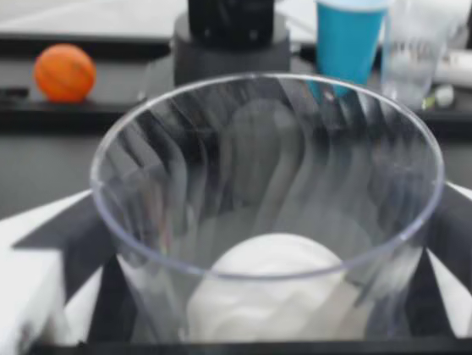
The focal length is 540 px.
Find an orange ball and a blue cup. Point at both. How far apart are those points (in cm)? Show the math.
Orange ball: pixel (64, 70), depth ~ 57.1 cm
Blue cup: pixel (352, 7), depth ~ 58.1 cm
Difference across the image ~ 31.4 cm
Depth difference = 58.1 - 57.1 = 1.0 cm
Straight-line distance = sqrt(difference across the image**2 + depth difference**2) = sqrt(31.4**2 + 1.0**2) = 31.4 cm
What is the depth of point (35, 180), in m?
0.489
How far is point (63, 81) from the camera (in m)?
0.571
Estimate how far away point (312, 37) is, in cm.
73.0
